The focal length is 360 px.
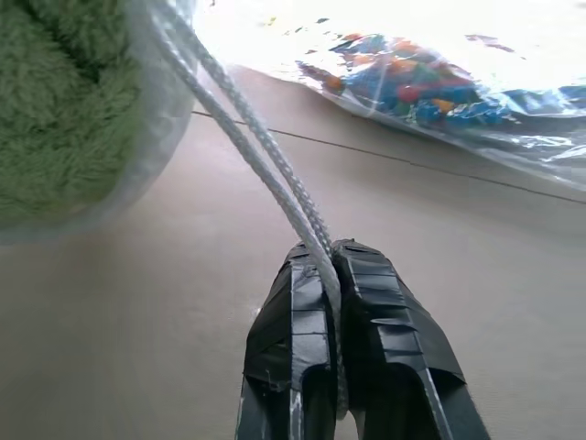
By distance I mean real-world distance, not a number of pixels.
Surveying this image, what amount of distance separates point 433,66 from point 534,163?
79 millimetres

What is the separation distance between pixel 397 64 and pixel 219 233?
5.94 inches

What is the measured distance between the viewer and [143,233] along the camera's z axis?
0.526 feet

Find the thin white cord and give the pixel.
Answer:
[246, 137]

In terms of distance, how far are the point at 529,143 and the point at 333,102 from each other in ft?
0.393

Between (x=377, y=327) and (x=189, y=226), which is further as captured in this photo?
(x=189, y=226)

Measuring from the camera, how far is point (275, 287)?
76 mm

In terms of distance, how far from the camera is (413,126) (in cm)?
21.1

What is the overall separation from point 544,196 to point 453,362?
18.6cm

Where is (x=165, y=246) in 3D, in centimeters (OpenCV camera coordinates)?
(-5.3, 1.1, 15.7)

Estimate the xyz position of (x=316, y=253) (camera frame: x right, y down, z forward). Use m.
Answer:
(0.006, 0.007, 0.075)

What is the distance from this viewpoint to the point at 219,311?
0.141 m

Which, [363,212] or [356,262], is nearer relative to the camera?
[356,262]

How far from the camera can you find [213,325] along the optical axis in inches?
5.37

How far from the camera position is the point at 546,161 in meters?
0.198

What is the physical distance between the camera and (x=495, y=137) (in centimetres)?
20.1

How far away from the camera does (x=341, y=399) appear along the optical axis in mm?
69
